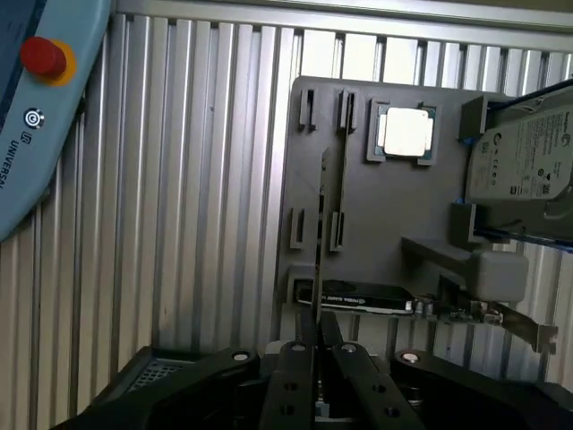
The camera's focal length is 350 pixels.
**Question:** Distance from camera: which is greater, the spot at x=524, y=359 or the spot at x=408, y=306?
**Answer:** The spot at x=524, y=359

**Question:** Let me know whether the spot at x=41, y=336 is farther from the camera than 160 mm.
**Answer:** Yep

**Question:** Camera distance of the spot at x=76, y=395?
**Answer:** 353 mm

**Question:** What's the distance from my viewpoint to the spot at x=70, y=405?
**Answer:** 354 mm

